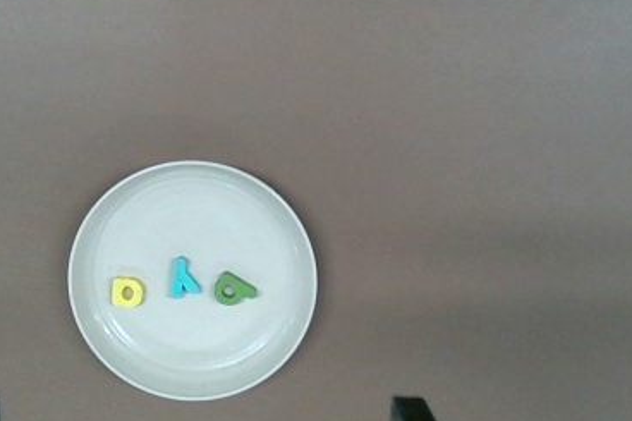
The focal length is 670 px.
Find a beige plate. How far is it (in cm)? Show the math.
Pixel: (193, 220)
Endpoints: (67, 281), (316, 281)
Apparent size = 316 − 67 = 249 px
Real size ≈ 20.1 cm
Distance = focal length × real size / apparent size = 670 × 20.1 / 249 = 54.1 cm
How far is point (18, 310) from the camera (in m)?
0.563
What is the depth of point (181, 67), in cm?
53.0
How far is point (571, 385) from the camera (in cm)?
55.8
